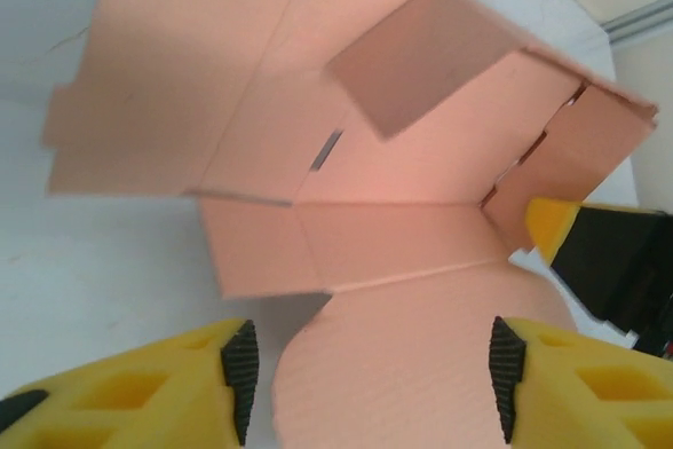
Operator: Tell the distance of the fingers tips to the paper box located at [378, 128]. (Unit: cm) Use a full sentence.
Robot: The gap between the jaw tips and the paper box located at [378, 128] is about 5.8cm.
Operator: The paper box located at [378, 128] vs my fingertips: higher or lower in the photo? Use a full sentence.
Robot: The paper box located at [378, 128] is higher in the photo.
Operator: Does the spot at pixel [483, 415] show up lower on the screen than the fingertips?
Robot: Yes.
